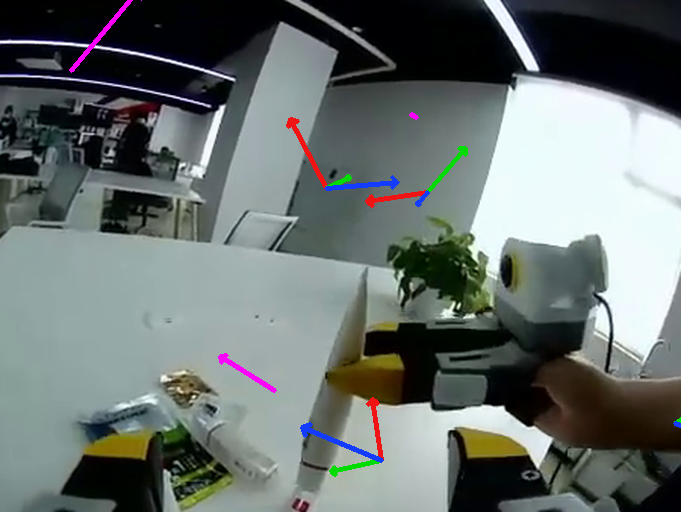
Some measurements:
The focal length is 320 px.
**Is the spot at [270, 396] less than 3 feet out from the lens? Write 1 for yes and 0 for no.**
1

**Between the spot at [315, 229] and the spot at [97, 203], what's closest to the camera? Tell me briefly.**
The spot at [97, 203] is nearer.

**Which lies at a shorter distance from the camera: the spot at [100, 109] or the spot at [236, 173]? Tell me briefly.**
The nearer one is the spot at [236, 173].

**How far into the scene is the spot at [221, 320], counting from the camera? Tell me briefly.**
2.0 feet.

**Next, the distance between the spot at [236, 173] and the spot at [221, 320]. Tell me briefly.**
Somewhere around 7.9 feet.

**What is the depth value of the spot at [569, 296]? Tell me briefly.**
0.5 feet.

